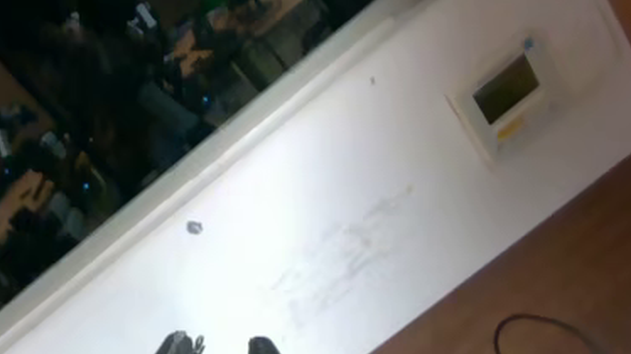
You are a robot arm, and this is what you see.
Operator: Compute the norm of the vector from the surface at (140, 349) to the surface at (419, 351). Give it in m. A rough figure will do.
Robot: Looks like 0.37 meters.
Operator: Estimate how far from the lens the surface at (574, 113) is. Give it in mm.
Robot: Maybe 789 millimeters.
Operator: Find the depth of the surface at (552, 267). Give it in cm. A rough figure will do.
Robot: The depth is 77 centimeters.
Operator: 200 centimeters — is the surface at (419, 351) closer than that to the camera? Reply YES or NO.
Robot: YES
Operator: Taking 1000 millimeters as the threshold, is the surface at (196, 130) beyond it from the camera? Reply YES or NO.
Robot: NO
